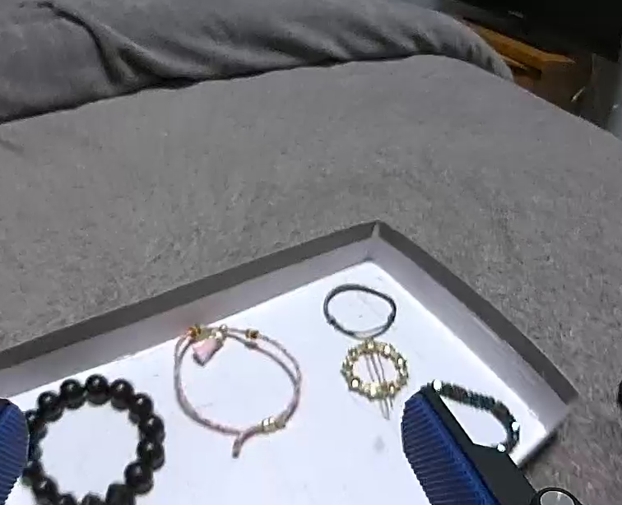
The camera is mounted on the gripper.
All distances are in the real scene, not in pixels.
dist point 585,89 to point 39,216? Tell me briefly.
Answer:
Roughly 160 cm.
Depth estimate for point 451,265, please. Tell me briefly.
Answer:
39 cm.
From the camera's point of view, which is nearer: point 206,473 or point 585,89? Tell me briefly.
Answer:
Point 206,473 is nearer the lens.
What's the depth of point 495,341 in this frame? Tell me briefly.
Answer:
It's roughly 30 cm from the lens.
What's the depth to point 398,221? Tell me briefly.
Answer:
It's roughly 43 cm from the lens.
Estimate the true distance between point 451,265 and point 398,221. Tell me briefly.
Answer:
7 cm or so.
